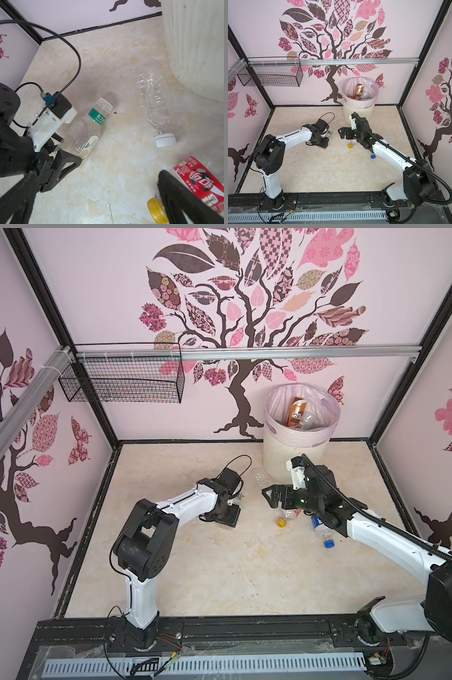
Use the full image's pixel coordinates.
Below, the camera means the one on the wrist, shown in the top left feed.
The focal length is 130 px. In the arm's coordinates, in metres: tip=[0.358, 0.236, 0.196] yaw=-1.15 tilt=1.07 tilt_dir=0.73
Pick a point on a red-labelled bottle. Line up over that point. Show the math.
Red-labelled bottle: pixel (202, 182)
Going straight down, the gripper lands at: (141, 180)
Error right in the picture ≈ 0.082 m
Error up in the picture ≈ -0.003 m
Picture right, in the arm's axes = (cos(yaw), sin(yaw)) = (cos(-1.15), sin(-1.15)) = (0.408, -0.913)
Picture up, in the arm's axes = (-sin(yaw), cos(yaw)) = (0.913, 0.408)
Move = error right × picture right + error up × picture up = 0.082 × (0.408, -0.913) + (-0.003) × (0.913, 0.408) = (0.031, -0.076) m
Target = tip + move = (0.358, 0.236) + (0.031, -0.076) = (0.389, 0.160) m
Length of the move = √(0.031² + (-0.076)²) = 0.082 m
Lined up already (within 0.02 m)? 0.082 ≥ 0.02, so no
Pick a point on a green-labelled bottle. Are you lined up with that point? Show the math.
Green-labelled bottle: pixel (87, 134)
Going straight down, the gripper lands at: (141, 180)
Error right in the picture ≈ -0.087 m
Error up in the picture ≈ 0.082 m
Picture right, in the arm's axes = (cos(yaw), sin(yaw)) = (cos(-1.15), sin(-1.15)) = (0.408, -0.913)
Picture up, in the arm's axes = (-sin(yaw), cos(yaw)) = (0.913, 0.408)
Move = error right × picture right + error up × picture up = -0.087 × (0.408, -0.913) + 0.082 × (0.913, 0.408) = (0.039, 0.113) m
Target = tip + move = (0.358, 0.236) + (0.039, 0.113) = (0.397, 0.349) m
Length of the move = √(0.039² + 0.113²) = 0.120 m
Lined up (within 0.02 m)? 0.120 ≥ 0.02, so no
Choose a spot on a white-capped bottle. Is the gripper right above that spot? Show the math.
White-capped bottle: pixel (153, 104)
Going straight down, the gripper lands at: (141, 180)
Error right in the picture ≈ 0.051 m
Error up in the picture ≈ 0.135 m
Picture right, in the arm's axes = (cos(yaw), sin(yaw)) = (cos(-1.15), sin(-1.15)) = (0.408, -0.913)
Picture up, in the arm's axes = (-sin(yaw), cos(yaw)) = (0.913, 0.408)
Move = error right × picture right + error up × picture up = 0.051 × (0.408, -0.913) + 0.135 × (0.913, 0.408) = (0.144, 0.009) m
Target = tip + move = (0.358, 0.236) + (0.144, 0.009) = (0.502, 0.245) m
Length of the move = √(0.144² + 0.009²) = 0.144 m
Lined up (within 0.02 m)? 0.144 ≥ 0.02, so no
